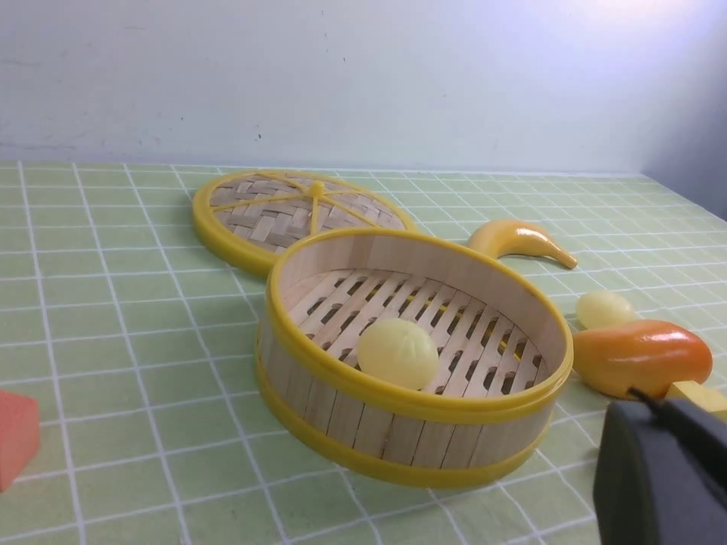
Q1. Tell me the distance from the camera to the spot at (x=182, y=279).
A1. The distance from the camera to the spot at (x=182, y=279) is 55.6 cm.

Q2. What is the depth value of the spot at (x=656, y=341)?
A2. The estimated depth of the spot at (x=656, y=341) from the camera is 53.9 cm.

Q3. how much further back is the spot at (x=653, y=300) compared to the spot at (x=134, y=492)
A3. From the viewpoint, the spot at (x=653, y=300) is farther than the spot at (x=134, y=492) by approximately 36.6 cm.

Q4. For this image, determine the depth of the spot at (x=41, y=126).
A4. From the lens, the spot at (x=41, y=126) is about 67.1 cm away.

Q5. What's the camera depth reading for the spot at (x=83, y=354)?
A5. From where the picture was taken, the spot at (x=83, y=354) is about 45.3 cm away.

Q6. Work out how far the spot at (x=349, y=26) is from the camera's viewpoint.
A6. The spot at (x=349, y=26) lies at roughly 76.5 cm from the camera.

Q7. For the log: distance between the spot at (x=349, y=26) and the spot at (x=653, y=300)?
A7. The spot at (x=349, y=26) and the spot at (x=653, y=300) sit about 45.0 cm from each other.

